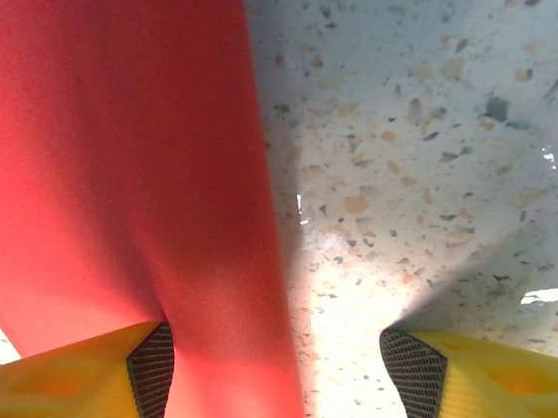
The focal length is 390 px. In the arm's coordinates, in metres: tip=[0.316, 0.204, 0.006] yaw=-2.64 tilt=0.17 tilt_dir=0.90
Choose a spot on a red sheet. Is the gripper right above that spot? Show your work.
Red sheet: at (118, 209)
Spot straight below the gripper: (286, 340)
Gap right in the image ≈ -0.032 m
Gap up in the image ≈ 0.037 m
Image right, in the arm's axes = (cos(yaw), sin(yaw)) = (cos(-2.64), sin(-2.64)) = (-0.877, -0.481)
Image up, in the arm's axes = (-sin(yaw), cos(yaw)) = (0.481, -0.877)
Move = gap right × image right + gap up × image up = -0.032 × (-0.877, -0.481) + 0.037 × (0.481, -0.877) = (0.046, -0.017) m
Goal = tip + move = (0.316, 0.204) + (0.046, -0.017) = (0.362, 0.187) m
Distance to move = √(0.046² + (-0.017)²) = 0.049 m
Lined up (within 0.02 m)? 0.049 ≥ 0.02, so no
